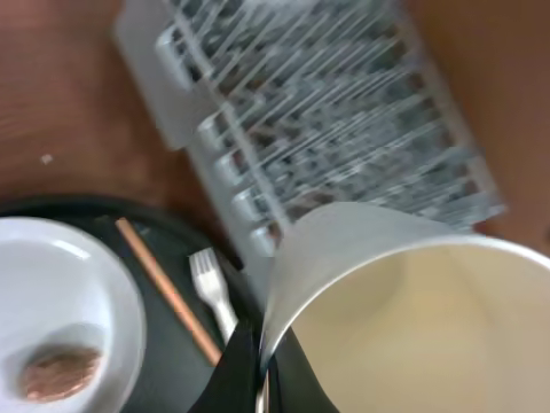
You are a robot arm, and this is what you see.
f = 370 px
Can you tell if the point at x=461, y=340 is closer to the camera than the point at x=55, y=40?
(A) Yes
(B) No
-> A
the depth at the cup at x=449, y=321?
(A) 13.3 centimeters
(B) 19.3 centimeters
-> A
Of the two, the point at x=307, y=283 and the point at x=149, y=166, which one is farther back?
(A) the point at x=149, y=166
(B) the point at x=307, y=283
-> A
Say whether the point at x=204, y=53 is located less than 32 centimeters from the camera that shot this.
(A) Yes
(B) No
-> B
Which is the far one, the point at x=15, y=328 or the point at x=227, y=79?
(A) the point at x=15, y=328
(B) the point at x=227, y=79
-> B
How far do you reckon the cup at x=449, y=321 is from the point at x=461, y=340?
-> 0.7 centimeters
